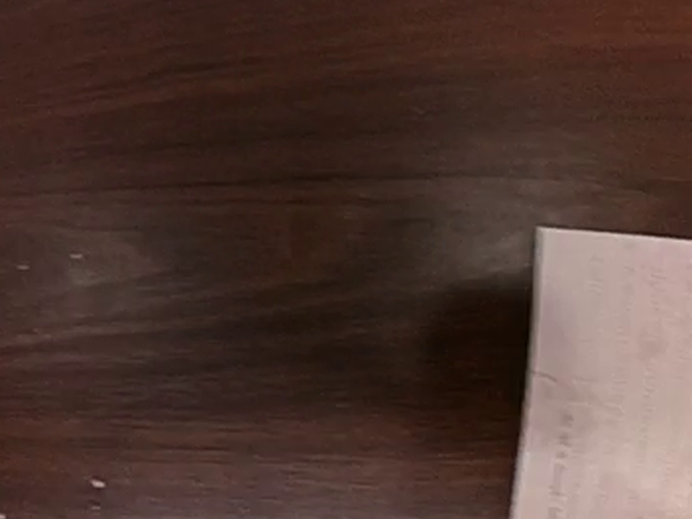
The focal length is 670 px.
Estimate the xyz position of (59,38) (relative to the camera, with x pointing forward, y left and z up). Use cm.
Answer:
(21.0, 10.1, 7.6)

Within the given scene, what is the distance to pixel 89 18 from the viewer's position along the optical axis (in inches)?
8.19

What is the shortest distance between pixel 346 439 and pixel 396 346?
0.094ft

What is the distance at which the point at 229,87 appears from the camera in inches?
7.58

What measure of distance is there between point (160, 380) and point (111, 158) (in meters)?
0.071

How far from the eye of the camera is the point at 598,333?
0.161 meters

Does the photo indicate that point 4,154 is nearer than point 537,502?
No

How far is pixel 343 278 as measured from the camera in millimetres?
180

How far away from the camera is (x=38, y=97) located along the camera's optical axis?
210 mm

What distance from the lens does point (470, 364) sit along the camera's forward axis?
0.170 m

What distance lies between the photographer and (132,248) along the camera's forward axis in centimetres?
19.6

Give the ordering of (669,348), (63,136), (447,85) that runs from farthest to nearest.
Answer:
(63,136) > (447,85) > (669,348)

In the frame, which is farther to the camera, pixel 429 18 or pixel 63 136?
pixel 63 136

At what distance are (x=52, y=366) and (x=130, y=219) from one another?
5.6cm

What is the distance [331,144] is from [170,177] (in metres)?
0.051

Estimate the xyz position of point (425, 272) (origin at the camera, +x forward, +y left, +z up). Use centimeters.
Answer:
(17.5, -2.1, -0.3)

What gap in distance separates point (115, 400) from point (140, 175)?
0.069 metres

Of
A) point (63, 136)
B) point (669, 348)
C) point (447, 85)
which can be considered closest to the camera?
point (669, 348)

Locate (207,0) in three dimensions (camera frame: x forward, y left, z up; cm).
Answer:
(19.7, 4.4, 8.1)

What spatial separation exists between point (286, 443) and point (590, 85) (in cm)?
12.9

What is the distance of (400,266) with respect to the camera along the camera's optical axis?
0.177m

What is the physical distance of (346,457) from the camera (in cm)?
17.6

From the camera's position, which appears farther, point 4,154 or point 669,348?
point 4,154
